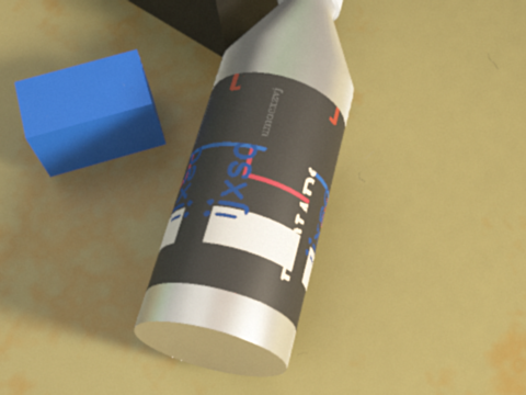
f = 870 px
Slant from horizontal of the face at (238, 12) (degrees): 90
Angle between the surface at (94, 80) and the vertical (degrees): 90
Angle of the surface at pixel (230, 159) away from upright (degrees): 77
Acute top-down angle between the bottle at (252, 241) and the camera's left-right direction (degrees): 76
